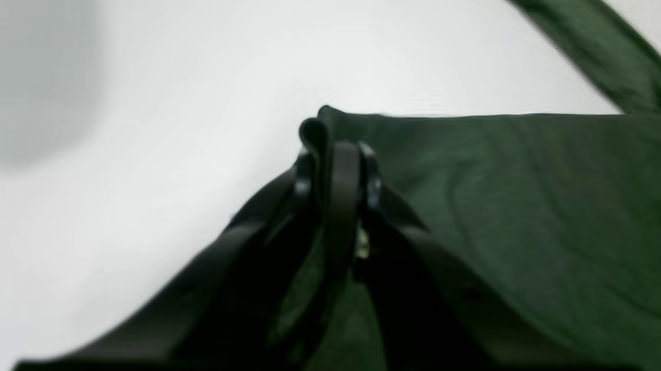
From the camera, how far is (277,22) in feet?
0.733

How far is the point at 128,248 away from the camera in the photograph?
0.150 metres

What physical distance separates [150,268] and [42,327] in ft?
0.144

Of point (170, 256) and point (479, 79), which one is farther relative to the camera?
point (479, 79)

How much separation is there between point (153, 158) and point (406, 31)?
208mm

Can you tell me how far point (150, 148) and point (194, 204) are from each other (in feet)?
0.126

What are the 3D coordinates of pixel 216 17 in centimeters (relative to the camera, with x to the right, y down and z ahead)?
(-7.4, -11.0, 21.1)

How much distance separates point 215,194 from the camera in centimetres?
16.9

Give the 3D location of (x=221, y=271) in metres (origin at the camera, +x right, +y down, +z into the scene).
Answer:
(-0.023, 0.018, 0.067)

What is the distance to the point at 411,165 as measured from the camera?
204 millimetres

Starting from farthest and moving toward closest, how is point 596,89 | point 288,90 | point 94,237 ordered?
point 596,89, point 288,90, point 94,237

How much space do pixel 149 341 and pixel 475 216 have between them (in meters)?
0.202

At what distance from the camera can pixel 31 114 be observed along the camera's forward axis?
0.160 m

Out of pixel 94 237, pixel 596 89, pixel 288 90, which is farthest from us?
pixel 596 89

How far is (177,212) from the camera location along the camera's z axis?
0.161 meters

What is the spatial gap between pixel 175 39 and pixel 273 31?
0.203 feet

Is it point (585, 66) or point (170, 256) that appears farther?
point (585, 66)

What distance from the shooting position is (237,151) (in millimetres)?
181

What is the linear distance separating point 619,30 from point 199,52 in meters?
0.438

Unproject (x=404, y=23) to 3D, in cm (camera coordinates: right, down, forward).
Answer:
(6.0, -13.2, 26.0)

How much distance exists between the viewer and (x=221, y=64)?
0.199 m

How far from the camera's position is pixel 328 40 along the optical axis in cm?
23.0

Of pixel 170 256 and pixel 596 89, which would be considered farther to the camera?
pixel 596 89
